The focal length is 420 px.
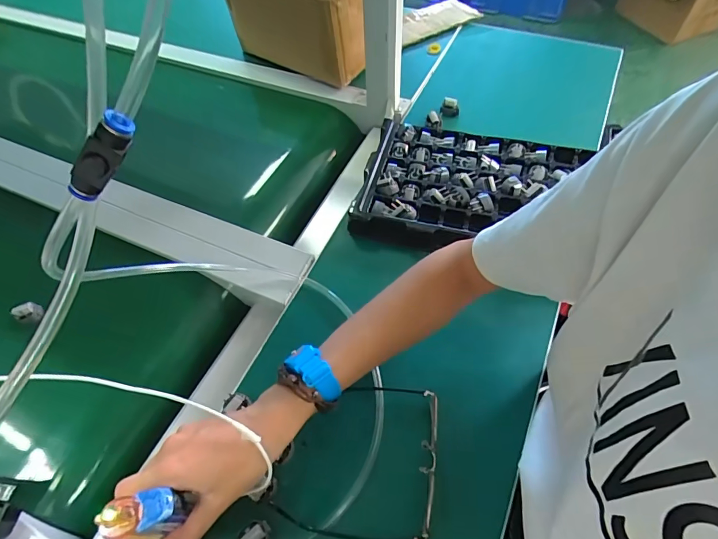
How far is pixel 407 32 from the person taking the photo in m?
0.799

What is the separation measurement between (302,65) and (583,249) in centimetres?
64.8

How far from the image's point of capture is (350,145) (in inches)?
28.15

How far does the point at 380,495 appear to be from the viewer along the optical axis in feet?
1.314

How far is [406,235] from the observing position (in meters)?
0.528

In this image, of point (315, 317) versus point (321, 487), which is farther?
point (315, 317)

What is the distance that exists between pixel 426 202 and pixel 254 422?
347 millimetres

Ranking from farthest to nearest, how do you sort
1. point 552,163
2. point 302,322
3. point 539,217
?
point 552,163, point 302,322, point 539,217

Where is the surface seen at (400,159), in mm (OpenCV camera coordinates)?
(60, -157, 597)

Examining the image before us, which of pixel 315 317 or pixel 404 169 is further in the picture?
pixel 404 169

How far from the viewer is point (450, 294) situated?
384mm

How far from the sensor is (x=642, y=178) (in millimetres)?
233

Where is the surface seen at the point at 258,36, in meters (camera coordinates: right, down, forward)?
(-0.181, -0.420, 0.751)

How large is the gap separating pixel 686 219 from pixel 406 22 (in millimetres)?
735

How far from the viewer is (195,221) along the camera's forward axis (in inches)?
22.77

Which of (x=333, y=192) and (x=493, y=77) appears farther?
(x=493, y=77)

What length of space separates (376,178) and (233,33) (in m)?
0.445

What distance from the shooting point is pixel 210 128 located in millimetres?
758

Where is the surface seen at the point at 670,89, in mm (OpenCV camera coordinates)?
(1331, -768, 1777)

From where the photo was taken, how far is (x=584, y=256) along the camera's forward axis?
0.284 meters

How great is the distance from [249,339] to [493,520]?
32.7 cm

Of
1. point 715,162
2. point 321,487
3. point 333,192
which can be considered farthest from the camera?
point 333,192

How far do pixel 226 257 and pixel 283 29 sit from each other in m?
0.420
